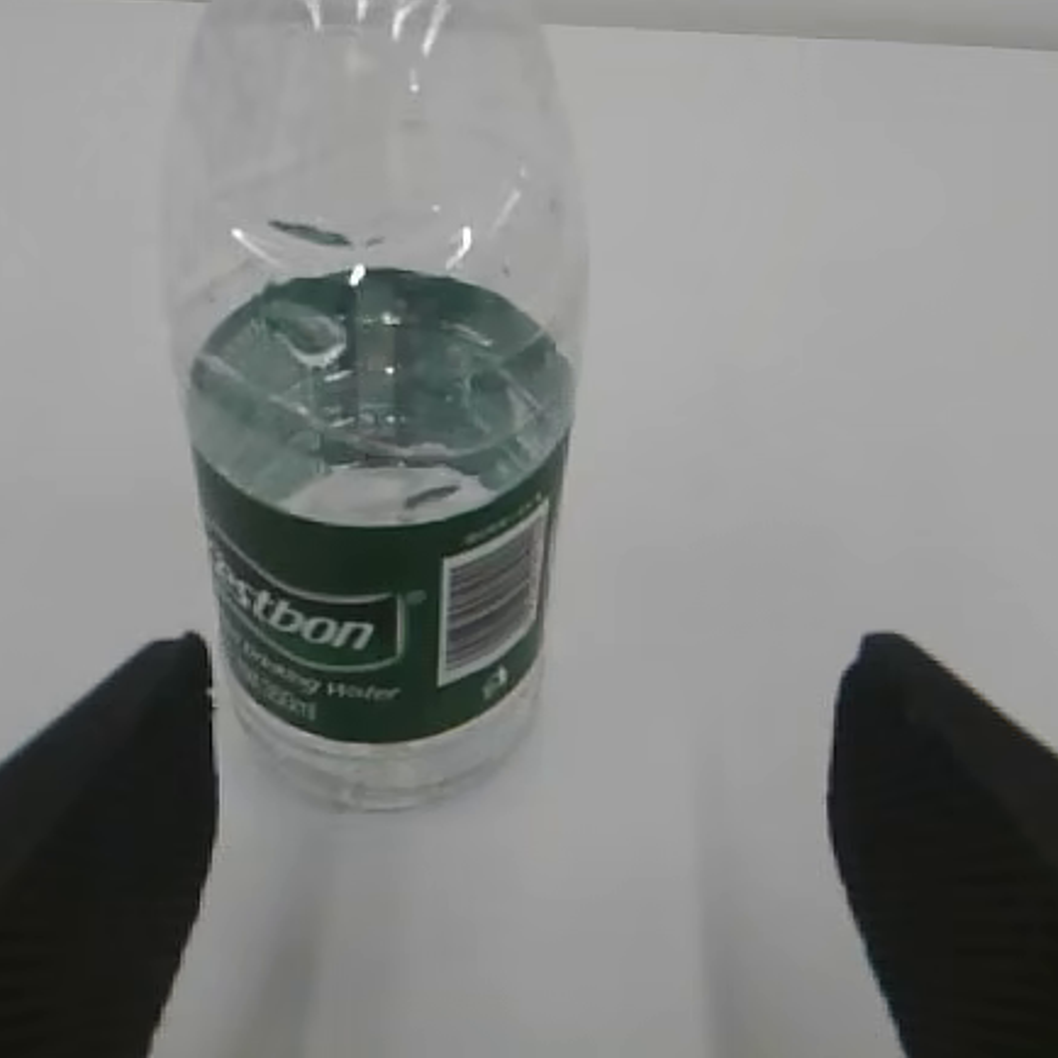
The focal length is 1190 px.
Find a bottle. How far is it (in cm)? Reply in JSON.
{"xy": [369, 247], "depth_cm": 35.7}
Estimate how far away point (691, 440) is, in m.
0.299
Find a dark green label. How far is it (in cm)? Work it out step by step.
Position in the image: (369, 632)
Edge pixels: (219, 603), (546, 588)
Span in the image = sqrt((546 - 219)^2 + (603 - 588)^2) = 327 px
True span: about 5.3 cm
Distance from the camera = focal length * true span / span in the image = 1190 * 5.3 / 327 = 19.3 cm
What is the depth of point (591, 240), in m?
0.365
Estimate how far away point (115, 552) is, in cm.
26.4
